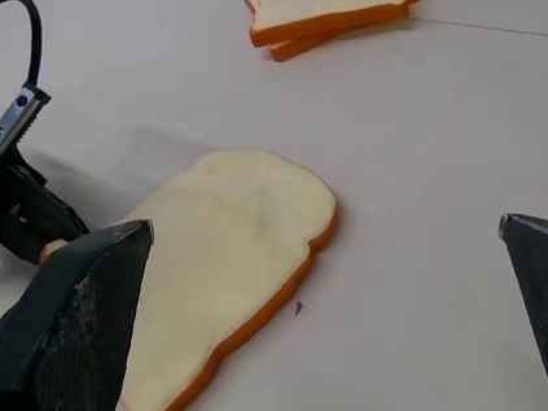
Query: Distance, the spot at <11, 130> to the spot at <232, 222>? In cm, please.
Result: Approximately 12.5 cm.
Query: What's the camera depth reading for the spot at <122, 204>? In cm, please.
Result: Its depth is about 31.1 cm.
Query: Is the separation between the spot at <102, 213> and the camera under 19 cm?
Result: No
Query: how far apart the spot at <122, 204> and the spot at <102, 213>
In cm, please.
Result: Just about 1.3 cm.
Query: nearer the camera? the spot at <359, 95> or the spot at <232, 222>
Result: The spot at <232, 222> is closer.
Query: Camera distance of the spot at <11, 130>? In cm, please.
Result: That's 26.3 cm.
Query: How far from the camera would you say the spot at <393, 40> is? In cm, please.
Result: The spot at <393, 40> sits about 34.8 cm away.
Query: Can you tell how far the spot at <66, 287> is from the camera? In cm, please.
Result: Estimated at 6.9 cm.
